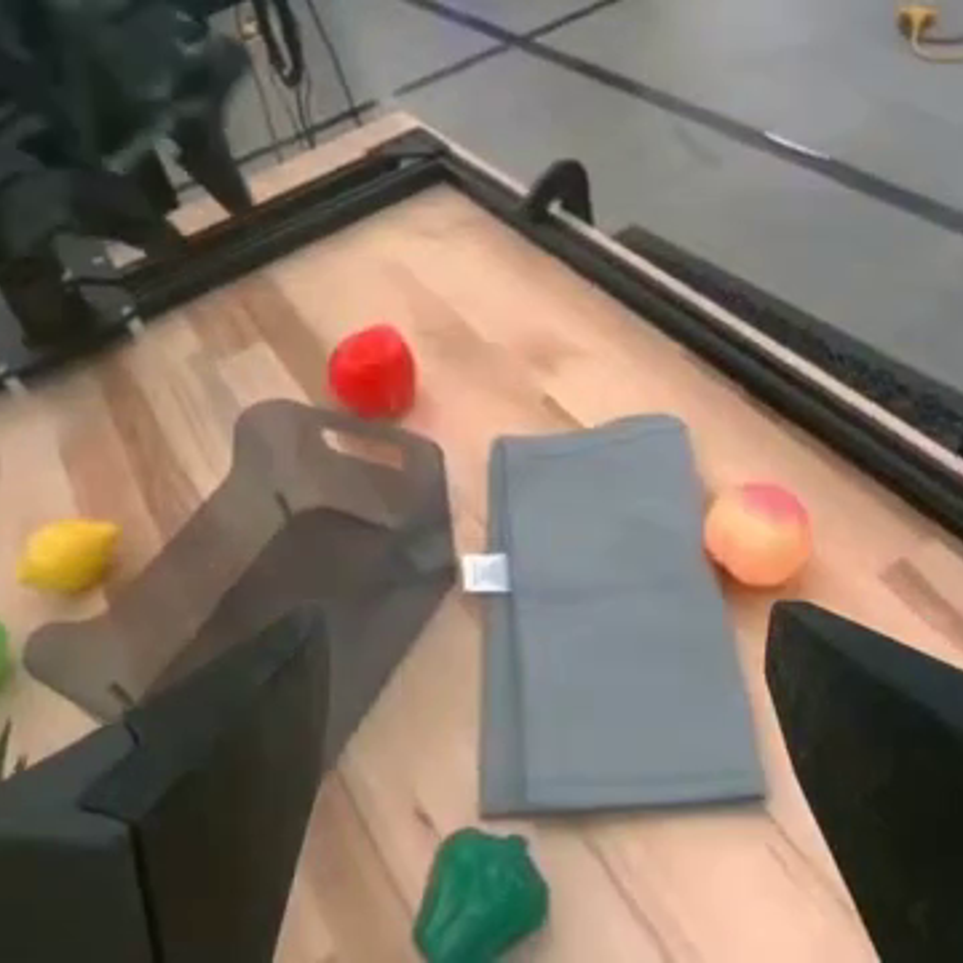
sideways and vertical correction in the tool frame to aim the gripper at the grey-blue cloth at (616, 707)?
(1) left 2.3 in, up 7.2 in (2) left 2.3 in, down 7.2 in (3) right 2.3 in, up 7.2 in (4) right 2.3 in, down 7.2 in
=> 4
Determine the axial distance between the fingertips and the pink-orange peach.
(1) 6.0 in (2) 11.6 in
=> 2
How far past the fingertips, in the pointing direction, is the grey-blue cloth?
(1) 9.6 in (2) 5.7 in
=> 1
